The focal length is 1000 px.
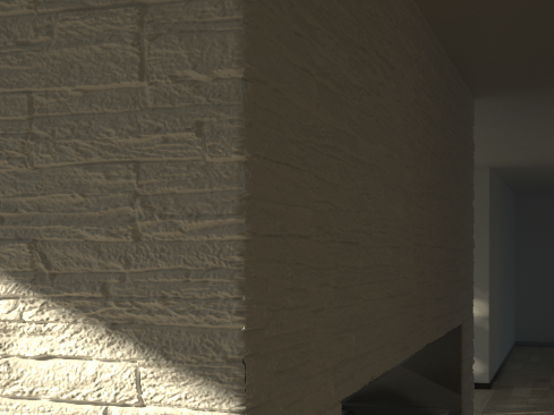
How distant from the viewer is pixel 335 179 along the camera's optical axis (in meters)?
2.07

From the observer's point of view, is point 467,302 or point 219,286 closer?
point 219,286

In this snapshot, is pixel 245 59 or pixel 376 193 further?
pixel 376 193

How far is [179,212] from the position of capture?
150 centimetres

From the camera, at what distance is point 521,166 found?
29.5 feet

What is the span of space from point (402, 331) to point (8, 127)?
5.11 feet

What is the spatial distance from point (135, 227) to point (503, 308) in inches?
386

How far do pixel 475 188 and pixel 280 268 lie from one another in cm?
756

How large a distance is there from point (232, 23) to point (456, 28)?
2167 millimetres

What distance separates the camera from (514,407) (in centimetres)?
783

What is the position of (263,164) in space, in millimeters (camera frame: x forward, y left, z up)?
(1564, 22, 65)

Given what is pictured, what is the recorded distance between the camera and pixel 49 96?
5.17 feet

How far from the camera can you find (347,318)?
2.14 meters

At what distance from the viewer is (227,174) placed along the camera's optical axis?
1489mm

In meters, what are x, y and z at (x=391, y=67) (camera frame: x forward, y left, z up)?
(2.70, -0.30, 0.36)

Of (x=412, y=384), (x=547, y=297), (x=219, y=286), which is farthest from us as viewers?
(x=547, y=297)

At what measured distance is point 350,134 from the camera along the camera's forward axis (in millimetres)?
2227

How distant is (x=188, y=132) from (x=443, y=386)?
3.32m

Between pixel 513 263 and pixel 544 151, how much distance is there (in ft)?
17.7

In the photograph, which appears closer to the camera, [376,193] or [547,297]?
[376,193]

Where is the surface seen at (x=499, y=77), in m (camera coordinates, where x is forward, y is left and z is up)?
(4.51, -0.96, 0.56)

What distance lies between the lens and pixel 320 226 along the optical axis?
1.92 m

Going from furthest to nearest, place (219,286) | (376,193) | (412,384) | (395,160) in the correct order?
(412,384) > (395,160) > (376,193) > (219,286)
